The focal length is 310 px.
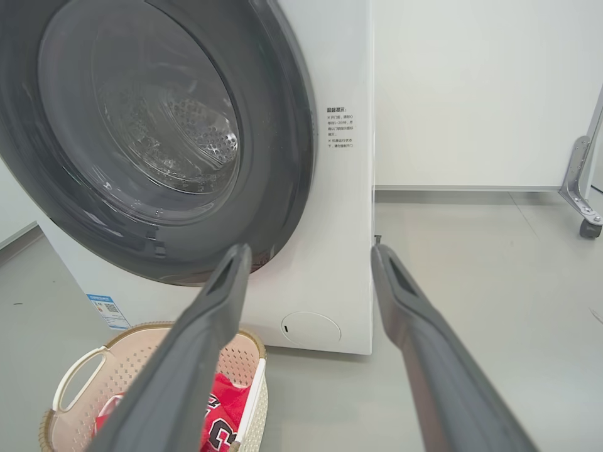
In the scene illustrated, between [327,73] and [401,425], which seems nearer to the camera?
[327,73]

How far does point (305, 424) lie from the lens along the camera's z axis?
48.0cm

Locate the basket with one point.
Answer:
(78, 383)

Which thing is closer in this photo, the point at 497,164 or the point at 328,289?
the point at 328,289

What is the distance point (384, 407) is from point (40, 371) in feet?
2.265

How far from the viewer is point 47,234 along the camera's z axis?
0.528 meters

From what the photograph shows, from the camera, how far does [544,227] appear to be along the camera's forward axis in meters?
0.845

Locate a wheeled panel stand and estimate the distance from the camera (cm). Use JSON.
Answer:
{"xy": [574, 174], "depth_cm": 85.0}

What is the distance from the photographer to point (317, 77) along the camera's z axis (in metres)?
0.305

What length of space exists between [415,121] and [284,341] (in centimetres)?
69.0

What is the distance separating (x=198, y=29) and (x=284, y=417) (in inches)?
21.18

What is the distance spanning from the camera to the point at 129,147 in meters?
0.448

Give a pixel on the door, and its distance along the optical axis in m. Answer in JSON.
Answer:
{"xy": [148, 144], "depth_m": 0.437}

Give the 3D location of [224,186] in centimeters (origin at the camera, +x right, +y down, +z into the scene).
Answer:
(-10.4, -5.3, 41.7)

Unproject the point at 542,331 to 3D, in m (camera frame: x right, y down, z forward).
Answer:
(0.455, 0.200, 0.577)

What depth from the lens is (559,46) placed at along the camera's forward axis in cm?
70.0

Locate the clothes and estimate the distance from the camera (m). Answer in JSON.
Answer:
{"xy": [223, 415], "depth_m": 0.436}

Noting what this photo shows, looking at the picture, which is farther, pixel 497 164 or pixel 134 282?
pixel 497 164

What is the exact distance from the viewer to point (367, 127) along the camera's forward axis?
0.324m

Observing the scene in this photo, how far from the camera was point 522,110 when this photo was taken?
79.7 centimetres

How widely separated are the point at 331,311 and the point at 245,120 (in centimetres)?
31.8
